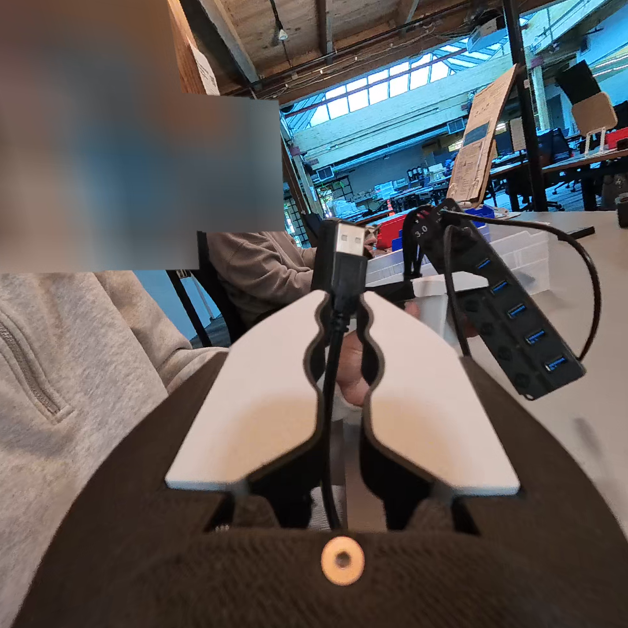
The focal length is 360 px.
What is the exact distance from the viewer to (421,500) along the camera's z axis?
2.60 inches

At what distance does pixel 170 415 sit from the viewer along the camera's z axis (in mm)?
80

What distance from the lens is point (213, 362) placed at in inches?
3.73

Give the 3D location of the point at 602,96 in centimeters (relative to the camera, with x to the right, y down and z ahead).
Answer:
(182.2, -135.8, 207.8)

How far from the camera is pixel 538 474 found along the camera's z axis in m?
0.063

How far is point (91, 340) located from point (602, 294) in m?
0.586

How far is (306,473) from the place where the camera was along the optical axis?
0.073 metres

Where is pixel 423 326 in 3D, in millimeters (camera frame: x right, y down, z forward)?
(34, 4, 106)

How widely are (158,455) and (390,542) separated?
0.046 metres

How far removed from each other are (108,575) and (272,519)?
24mm

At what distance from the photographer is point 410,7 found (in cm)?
484.0

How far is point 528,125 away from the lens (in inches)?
57.46

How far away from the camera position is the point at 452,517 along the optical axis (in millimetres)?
61

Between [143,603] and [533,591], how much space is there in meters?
0.051

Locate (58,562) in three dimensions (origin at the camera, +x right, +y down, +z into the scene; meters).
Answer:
(-0.038, 0.037, 0.057)

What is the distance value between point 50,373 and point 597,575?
1.080 ft

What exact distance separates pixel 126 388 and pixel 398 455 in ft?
0.982

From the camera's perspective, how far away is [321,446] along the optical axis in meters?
0.075
